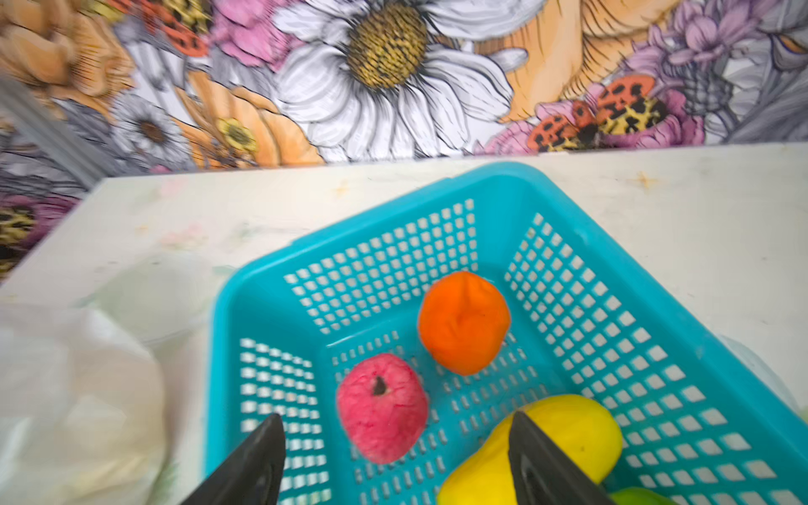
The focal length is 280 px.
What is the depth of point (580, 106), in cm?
35.1
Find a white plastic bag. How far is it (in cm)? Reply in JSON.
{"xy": [82, 425], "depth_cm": 18.8}
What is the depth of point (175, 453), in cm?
25.7
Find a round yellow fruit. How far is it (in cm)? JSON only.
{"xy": [579, 425], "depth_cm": 17.1}
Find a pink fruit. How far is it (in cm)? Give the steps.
Position in the image: (383, 405)
Edges: (344, 427), (423, 389)
Size in pixels = sqrt((423 - 344)**2 + (427 - 389)**2) = 88 px
True size ~ 5.6 cm
Distance from the camera = focal length * true size / size in pixels = 280 * 5.6 / 88 = 17.8 cm
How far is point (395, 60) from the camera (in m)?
0.345
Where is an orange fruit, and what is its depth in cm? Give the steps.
Position in the image: (464, 320)
Edges: (437, 362), (487, 282)
Size in pixels = sqrt((487 - 437)**2 + (362 - 282)**2) = 94 px
True size ~ 6.9 cm
Distance from the camera = focal length * true size / size in pixels = 280 * 6.9 / 94 = 20.6 cm
